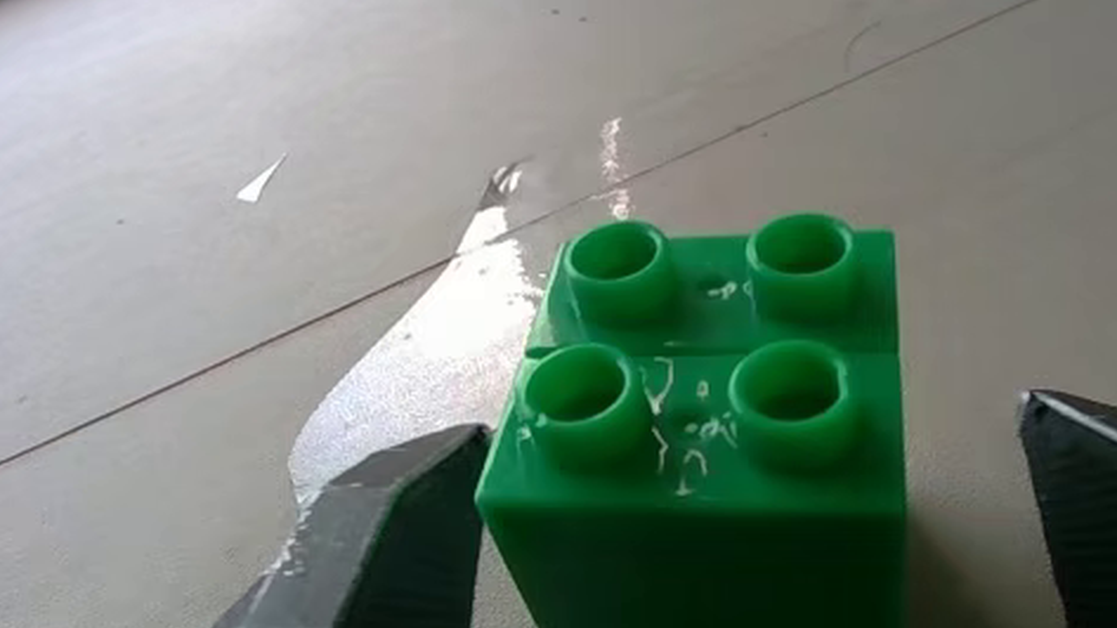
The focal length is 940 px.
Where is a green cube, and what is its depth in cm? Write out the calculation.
Position in the image: (707, 499)
Edges: (485, 472), (903, 472)
Apparent size = 903 - 485 = 418 px
True size ≈ 3.4 cm
Distance = focal length * true size / apparent size = 940 * 3.4 / 418 = 7.6 cm
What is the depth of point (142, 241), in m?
0.18
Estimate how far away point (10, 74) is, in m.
0.24
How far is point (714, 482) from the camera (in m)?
0.07
